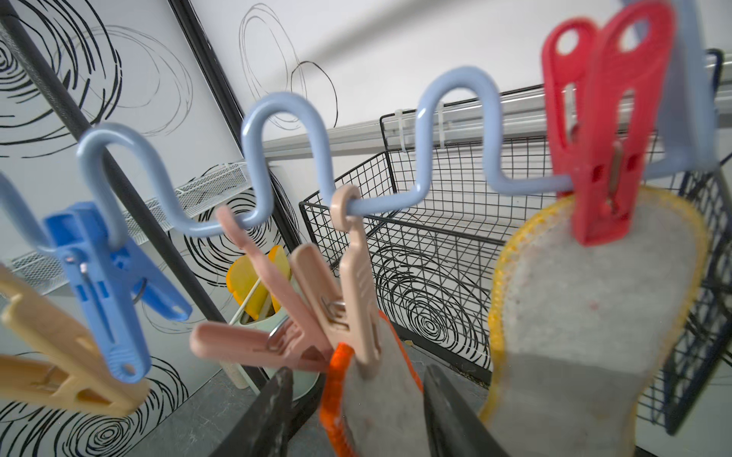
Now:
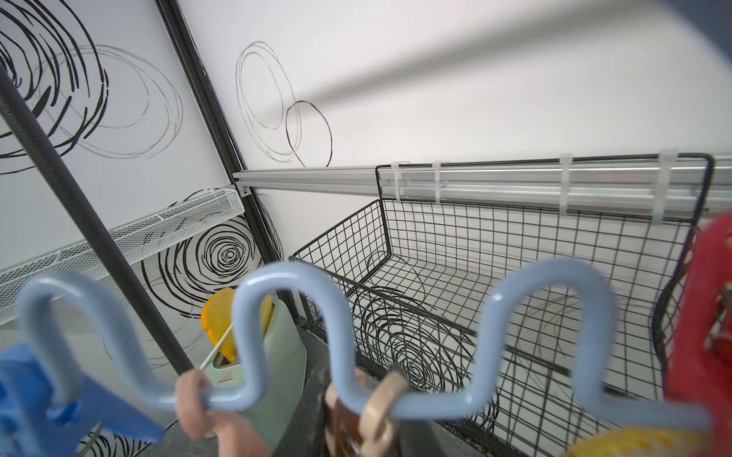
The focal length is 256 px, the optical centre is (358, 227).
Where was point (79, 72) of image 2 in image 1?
[93, 54]
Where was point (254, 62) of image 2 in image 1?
[256, 26]
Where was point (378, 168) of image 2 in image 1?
[382, 119]
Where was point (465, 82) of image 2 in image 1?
[466, 14]
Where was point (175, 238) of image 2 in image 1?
[196, 210]
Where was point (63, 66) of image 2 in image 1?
[79, 49]
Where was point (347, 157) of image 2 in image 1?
[353, 115]
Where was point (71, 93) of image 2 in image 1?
[89, 75]
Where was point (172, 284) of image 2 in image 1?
[198, 256]
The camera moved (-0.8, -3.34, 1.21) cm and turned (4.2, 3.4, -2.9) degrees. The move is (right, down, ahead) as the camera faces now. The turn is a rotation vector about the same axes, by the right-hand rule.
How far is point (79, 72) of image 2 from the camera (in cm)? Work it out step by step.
Match in image 1: (93, 54)
Lens distortion: small, but non-square pixels can throw off triangulation
Estimated depth ≈ 45.8 cm
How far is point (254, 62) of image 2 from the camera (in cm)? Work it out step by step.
Match in image 1: (256, 26)
Lens distortion: small, but non-square pixels can throw off triangulation
Estimated depth ≈ 44.7 cm
